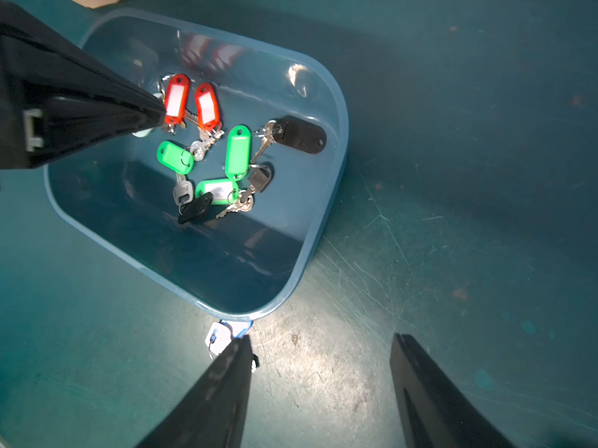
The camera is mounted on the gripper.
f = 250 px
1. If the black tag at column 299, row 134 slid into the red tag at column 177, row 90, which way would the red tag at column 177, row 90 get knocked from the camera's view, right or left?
left
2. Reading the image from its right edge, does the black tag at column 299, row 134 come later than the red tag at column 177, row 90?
no
